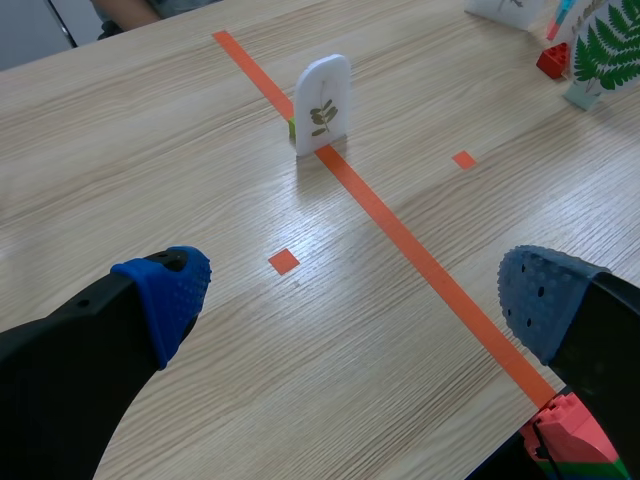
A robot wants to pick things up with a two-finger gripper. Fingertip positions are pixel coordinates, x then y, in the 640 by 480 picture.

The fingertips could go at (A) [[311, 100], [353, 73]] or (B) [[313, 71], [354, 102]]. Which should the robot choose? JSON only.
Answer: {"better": "B", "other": "finger_hits_object"}

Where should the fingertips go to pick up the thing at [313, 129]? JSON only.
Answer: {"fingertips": [[280, 112], [358, 73]]}

